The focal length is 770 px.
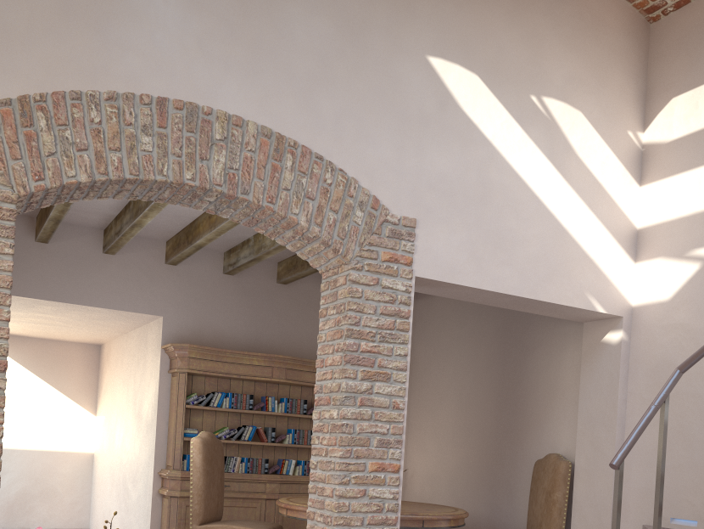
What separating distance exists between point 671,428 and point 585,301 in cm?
105

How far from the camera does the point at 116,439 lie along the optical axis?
8.10 metres

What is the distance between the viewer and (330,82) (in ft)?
15.5

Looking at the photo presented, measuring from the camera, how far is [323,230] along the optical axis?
4.53 meters

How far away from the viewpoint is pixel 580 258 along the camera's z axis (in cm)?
547

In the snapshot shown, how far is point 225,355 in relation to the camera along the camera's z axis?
6.82 m

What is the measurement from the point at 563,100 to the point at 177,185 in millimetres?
2806

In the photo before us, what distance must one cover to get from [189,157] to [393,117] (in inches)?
52.0

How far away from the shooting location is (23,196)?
379 cm

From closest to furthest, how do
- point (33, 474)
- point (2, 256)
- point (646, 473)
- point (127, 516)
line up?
point (2, 256)
point (646, 473)
point (127, 516)
point (33, 474)

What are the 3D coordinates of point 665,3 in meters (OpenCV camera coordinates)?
(2.19, -1.76, 5.93)

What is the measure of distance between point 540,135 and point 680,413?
81.7 inches

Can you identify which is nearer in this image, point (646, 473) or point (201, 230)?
point (646, 473)

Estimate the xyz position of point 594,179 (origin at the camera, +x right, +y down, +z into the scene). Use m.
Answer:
(1.69, -0.57, 5.64)

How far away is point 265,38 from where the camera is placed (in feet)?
15.0

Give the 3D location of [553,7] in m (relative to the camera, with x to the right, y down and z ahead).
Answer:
(1.35, -1.66, 5.67)

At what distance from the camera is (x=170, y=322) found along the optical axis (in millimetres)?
6958

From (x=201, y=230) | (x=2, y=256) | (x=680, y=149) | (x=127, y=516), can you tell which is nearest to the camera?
(x=2, y=256)

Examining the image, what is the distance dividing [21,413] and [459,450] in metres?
5.19

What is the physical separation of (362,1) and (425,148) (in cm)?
88

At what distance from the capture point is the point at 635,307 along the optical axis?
5.63 meters

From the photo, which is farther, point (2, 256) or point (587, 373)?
point (587, 373)

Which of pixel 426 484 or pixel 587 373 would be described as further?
pixel 426 484
